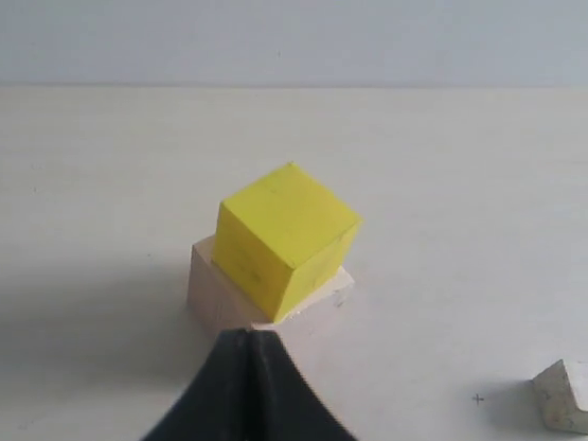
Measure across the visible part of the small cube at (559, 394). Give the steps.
Physical size ≈ 5.1 cm
Edge pixels: (559, 359), (559, 430)
Size in pixels = 430 - 359 = 71 px
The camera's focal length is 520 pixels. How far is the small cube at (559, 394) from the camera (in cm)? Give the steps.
Depth = focal length * physical size / size in pixels = 520 * 5.1 / 71 = 37.4 cm
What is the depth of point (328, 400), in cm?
37.7
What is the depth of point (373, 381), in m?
0.392
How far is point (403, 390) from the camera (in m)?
0.391
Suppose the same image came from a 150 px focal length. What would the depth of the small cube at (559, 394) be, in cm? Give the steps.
Depth = focal length * physical size / size in pixels = 150 * 5.1 / 71 = 10.8 cm
